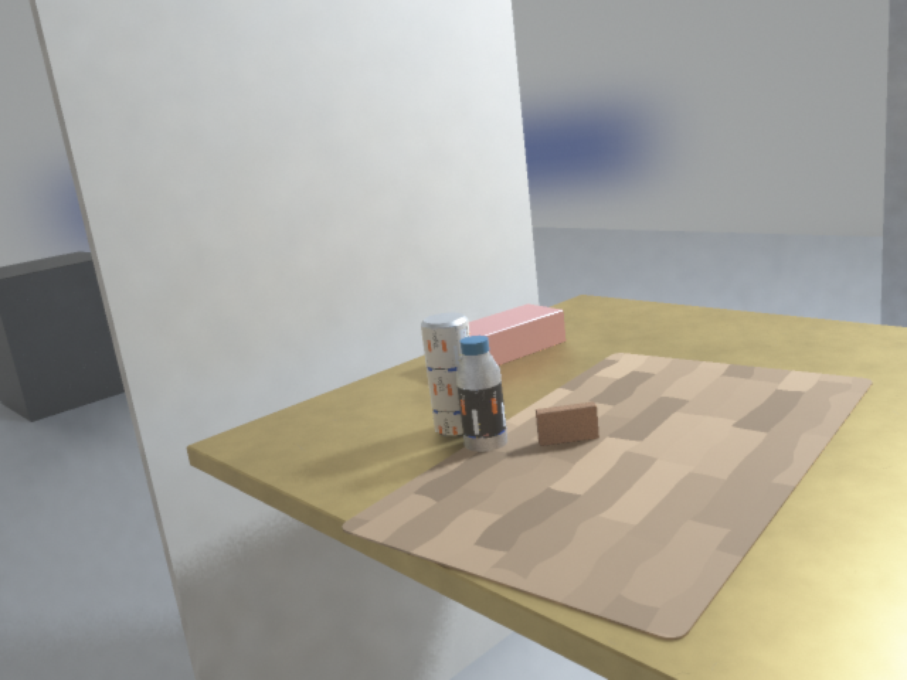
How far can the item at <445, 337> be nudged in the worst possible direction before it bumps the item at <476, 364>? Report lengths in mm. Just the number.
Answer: 10
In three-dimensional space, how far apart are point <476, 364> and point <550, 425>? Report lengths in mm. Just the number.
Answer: 101
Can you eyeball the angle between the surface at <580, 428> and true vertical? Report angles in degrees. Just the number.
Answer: 0
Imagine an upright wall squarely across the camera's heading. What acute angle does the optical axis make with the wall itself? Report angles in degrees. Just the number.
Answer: 74
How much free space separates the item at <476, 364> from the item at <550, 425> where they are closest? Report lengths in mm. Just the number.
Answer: 34
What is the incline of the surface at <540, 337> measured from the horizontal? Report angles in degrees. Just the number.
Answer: 90
